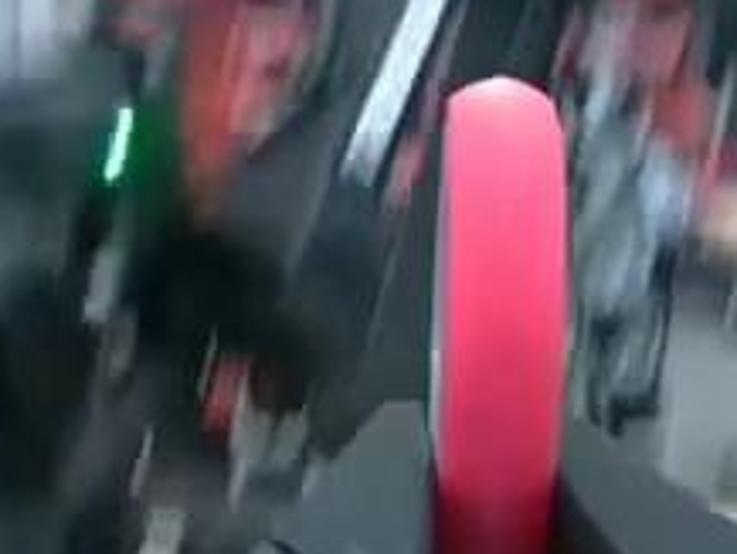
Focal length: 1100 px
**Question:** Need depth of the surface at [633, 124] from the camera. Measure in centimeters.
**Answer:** Its depth is about 203.3 centimeters.

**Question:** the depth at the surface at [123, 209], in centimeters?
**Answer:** Somewhere near 33.5 centimeters.

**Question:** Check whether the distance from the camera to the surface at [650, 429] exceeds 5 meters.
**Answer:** no

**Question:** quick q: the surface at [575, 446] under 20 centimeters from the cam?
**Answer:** yes

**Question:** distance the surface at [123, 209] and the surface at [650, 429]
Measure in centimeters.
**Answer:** My estimate is 206.5 centimeters.

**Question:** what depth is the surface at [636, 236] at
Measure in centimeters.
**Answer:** Looks like 203.1 centimeters.

